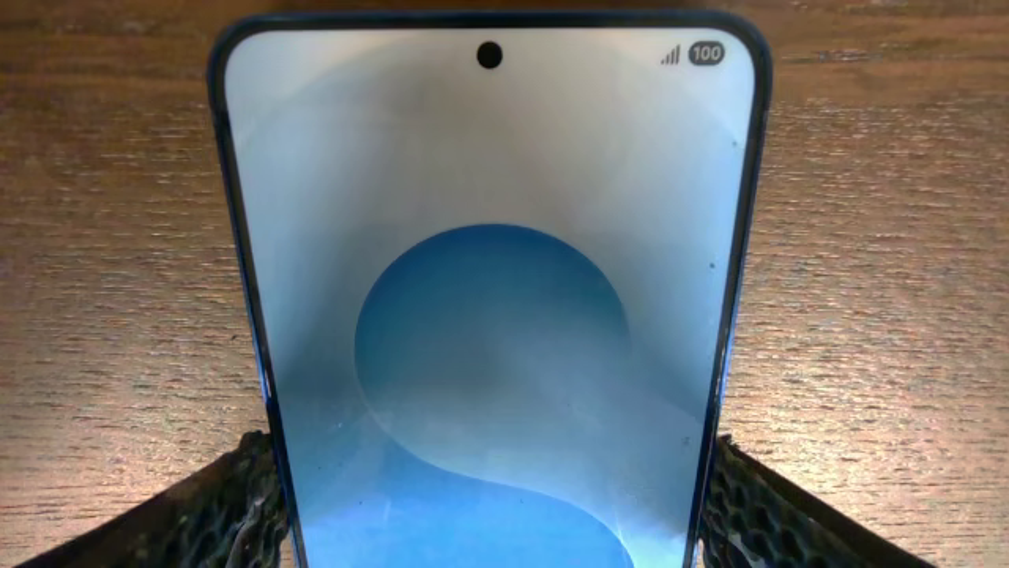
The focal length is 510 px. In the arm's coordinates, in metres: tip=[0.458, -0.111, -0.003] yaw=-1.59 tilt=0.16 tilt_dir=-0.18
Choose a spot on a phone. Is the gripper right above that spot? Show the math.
Phone: pixel (489, 166)
Going straight down, the gripper lands at: (500, 466)
Offset right in the image ≈ -0.001 m
Offset up in the image ≈ 0.055 m
Image right, in the arm's axes = (cos(yaw), sin(yaw)) = (cos(-1.59), sin(-1.59)) = (-0.019, -1.000)
Image up, in the arm's axes = (-sin(yaw), cos(yaw)) = (1.000, -0.019)
Move = offset right * image right + offset up * image up = -0.001 * (-0.019, -1.000) + 0.055 * (1.000, -0.019) = (0.055, 0.000) m
Target = tip + move = (0.458, -0.111) + (0.055, 0.000) = (0.513, -0.111) m
Length of the move = sqrt(0.055^2 + 0.000^2) = 0.055 m
Lined up (within 0.02 m)? 0.055 >= 0.02, so no
